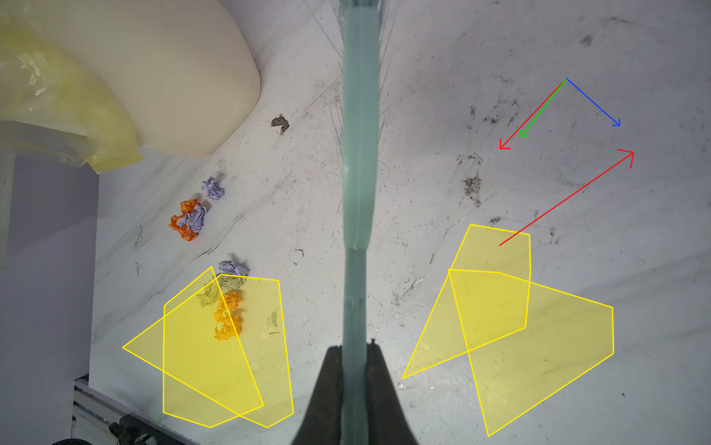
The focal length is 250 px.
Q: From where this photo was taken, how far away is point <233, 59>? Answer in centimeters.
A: 31.7 cm
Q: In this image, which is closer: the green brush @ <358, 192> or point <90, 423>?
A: The green brush @ <358, 192>
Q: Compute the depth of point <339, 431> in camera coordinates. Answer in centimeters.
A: 6.4 cm
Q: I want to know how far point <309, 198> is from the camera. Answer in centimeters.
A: 31.4 cm
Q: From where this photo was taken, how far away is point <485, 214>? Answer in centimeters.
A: 23.1 cm
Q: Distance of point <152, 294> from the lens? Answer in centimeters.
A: 44.7 cm
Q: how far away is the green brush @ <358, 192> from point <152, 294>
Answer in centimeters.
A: 53.5 cm
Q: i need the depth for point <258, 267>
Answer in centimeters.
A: 34.3 cm
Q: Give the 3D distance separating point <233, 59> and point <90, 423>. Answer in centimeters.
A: 73.0 cm
